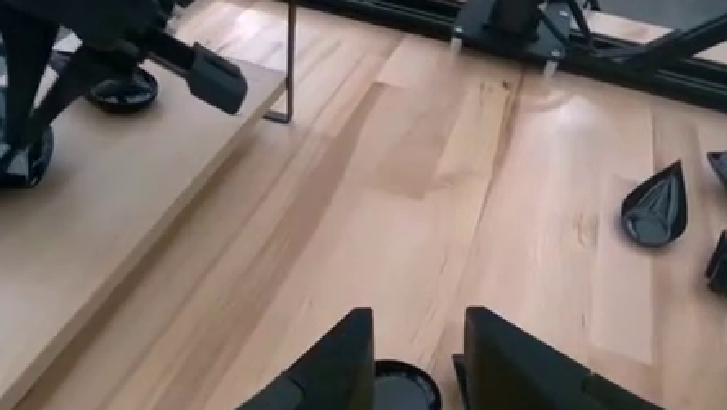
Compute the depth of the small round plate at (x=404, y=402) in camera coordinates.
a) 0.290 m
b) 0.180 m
a)
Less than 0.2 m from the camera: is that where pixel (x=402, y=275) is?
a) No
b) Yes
a)
